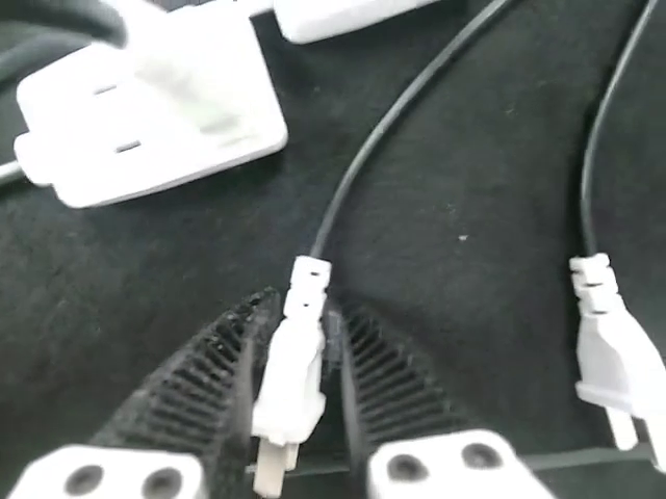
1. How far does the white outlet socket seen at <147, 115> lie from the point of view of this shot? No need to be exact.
The z-distance from the camera to the white outlet socket seen at <147, 115> is 10 centimeters.
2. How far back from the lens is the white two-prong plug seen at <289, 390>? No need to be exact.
The white two-prong plug seen at <289, 390> is at a depth of 10 centimeters.
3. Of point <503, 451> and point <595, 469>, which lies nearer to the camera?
For point <503, 451> versus point <595, 469>, closer to the camera is point <503, 451>.
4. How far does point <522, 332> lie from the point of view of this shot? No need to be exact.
Measured from the camera, point <522, 332> is 12 centimeters away.
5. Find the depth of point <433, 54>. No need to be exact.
Point <433, 54> sits 11 centimeters from the camera.
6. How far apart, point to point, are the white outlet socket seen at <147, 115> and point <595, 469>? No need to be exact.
The real-world distance between the white outlet socket seen at <147, 115> and point <595, 469> is approximately 15 centimeters.
